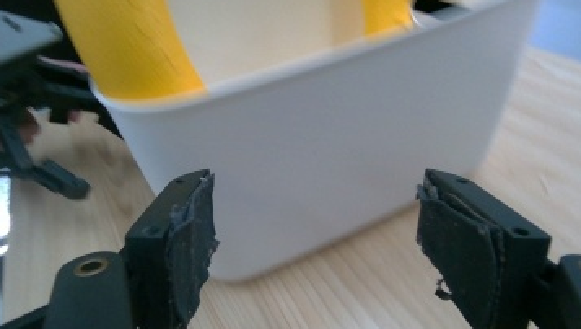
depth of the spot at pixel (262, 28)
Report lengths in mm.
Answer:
It's roughly 315 mm from the lens.
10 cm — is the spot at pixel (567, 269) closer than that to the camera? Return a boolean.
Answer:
True
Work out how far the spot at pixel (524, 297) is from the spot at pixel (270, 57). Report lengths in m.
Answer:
That's roughly 0.295 m.
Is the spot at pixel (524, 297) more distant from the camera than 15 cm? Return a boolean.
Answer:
False
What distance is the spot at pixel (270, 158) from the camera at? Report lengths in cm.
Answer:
17.5 cm, roughly.
